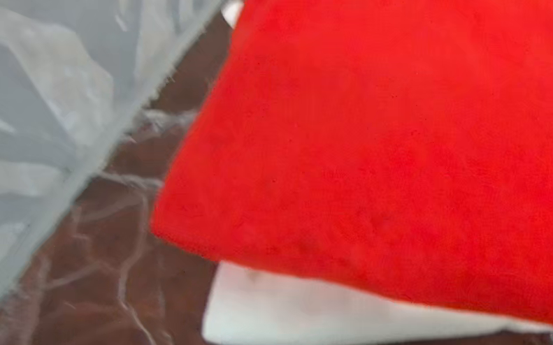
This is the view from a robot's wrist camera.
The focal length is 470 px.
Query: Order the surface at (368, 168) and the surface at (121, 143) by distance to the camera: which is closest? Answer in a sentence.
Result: The nearer to the camera, of the surface at (368, 168) and the surface at (121, 143), is the surface at (368, 168).
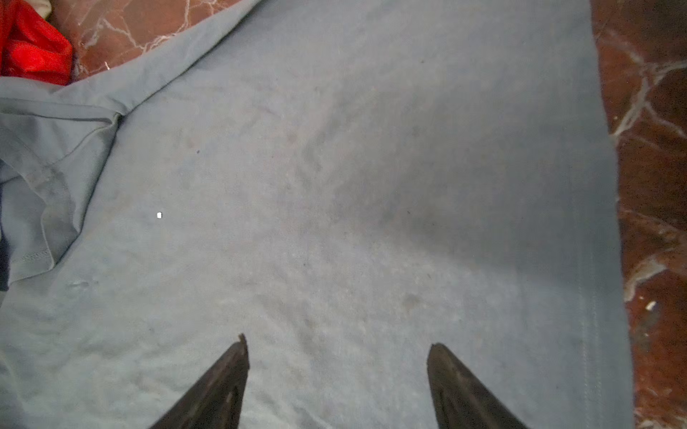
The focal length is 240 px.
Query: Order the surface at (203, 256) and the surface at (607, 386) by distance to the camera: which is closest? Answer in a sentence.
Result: The nearer to the camera, of the surface at (203, 256) and the surface at (607, 386), is the surface at (607, 386).
